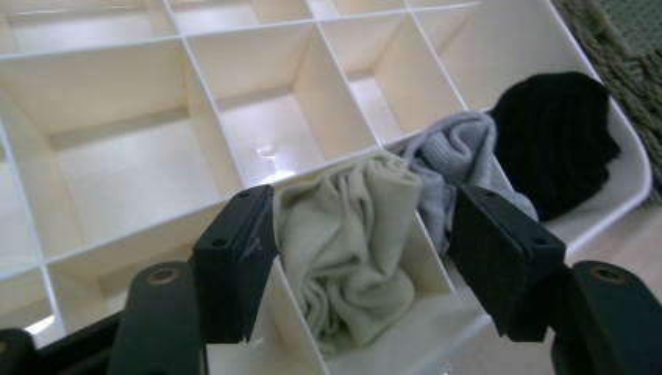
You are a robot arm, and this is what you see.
[request] What's the z-distance of the grey knitted sock at column 456, row 157 from the camera?
[A] 126.6 cm [B] 28.4 cm [C] 13.5 cm [D] 60.0 cm
[reply] [C]
[request] Give your best guess for how wide the crumpled cream cloth sock at column 352, row 252 is.
[A] 4.5 cm [B] 2.1 cm [C] 9.6 cm [D] 1.0 cm
[reply] [A]
[request] How far would I have to move to get from the crumpled cream cloth sock at column 352, row 252 to the grey knitted sock at column 456, row 157 in a straight line?
[A] 9.9 cm [B] 3.5 cm [C] 16.7 cm [D] 5.9 cm
[reply] [D]
